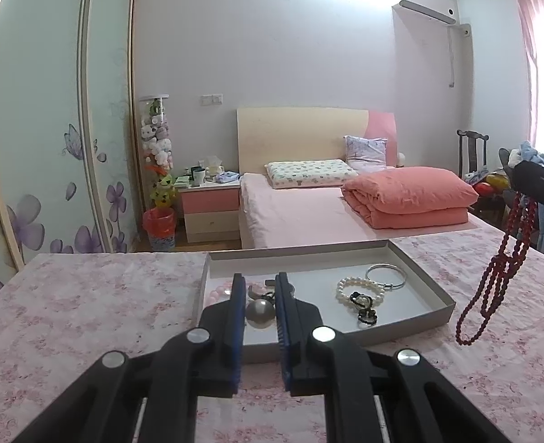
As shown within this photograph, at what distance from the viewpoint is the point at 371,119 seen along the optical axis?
7.576 feet

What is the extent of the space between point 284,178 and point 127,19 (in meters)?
1.874

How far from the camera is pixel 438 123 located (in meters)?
2.485

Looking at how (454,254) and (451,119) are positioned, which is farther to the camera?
(451,119)

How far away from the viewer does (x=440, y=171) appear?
4.625 feet

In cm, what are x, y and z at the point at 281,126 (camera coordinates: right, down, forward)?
(8.1, -78.9, 221.1)

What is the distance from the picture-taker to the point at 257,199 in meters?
1.737

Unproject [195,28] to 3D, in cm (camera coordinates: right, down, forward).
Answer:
(-62.0, -160.4, 184.6)

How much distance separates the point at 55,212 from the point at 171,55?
5.340ft

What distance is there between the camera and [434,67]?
2260 mm

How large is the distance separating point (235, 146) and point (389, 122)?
1455mm

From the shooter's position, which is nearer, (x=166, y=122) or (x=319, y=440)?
(x=319, y=440)

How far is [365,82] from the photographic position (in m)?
2.233

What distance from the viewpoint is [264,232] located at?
1324 mm

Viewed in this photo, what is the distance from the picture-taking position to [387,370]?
2.65 inches

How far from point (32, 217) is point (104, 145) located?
2.790 feet

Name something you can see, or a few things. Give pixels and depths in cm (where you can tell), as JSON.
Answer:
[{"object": "floral cloth", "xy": [81, 316], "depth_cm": 31.5}, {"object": "sliding flowered wardrobe", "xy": [36, 122], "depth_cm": 80.3}, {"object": "pink bead bracelet", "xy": [218, 292]}, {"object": "pearl bracelet", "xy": [358, 283]}, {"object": "silver bangle", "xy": [385, 276]}, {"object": "grey tray", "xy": [420, 281], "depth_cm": 37.9}]

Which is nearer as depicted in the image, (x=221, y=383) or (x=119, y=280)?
(x=221, y=383)
